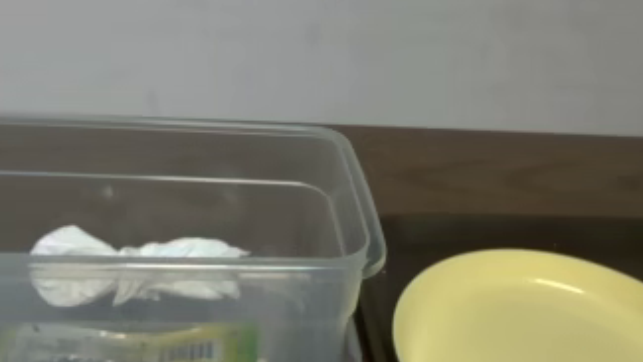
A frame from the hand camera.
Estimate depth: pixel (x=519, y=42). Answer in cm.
60.7 cm
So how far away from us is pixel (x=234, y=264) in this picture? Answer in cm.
24.9 cm
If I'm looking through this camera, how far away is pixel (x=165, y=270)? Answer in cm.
24.5 cm
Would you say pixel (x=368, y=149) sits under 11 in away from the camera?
No
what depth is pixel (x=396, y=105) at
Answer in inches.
24.5 in
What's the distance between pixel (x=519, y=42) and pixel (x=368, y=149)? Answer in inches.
6.9 in
